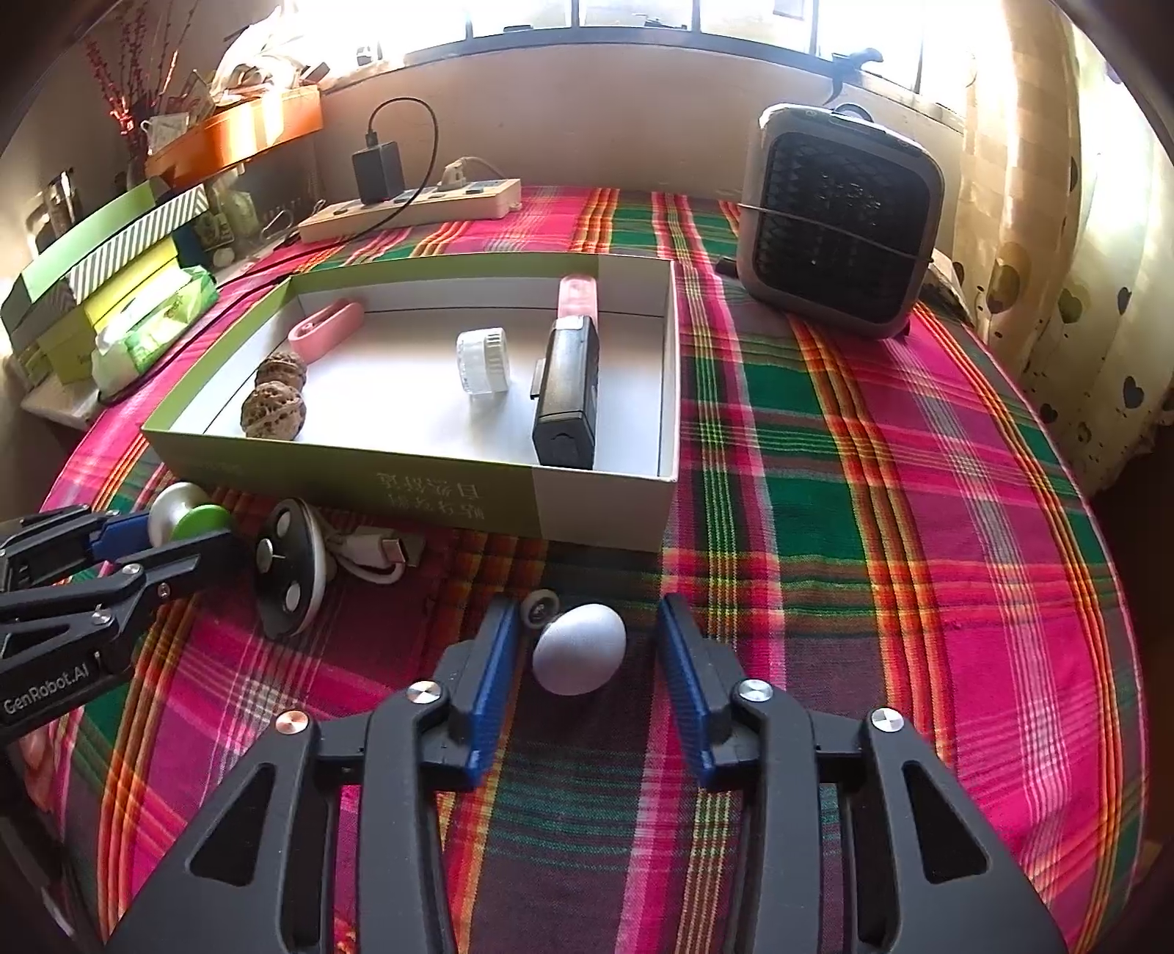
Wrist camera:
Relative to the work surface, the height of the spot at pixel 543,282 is 0.021 metres.
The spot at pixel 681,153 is 0.049 metres above the work surface.
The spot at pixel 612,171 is 0.016 metres above the work surface.
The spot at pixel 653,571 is 0.000 metres above the work surface.
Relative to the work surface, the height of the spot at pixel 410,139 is 0.080 metres.
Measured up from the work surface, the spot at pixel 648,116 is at 0.093 metres.
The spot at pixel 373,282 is 0.025 metres above the work surface.
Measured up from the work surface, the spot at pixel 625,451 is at 0.000 metres.
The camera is 0.123 metres above the work surface.
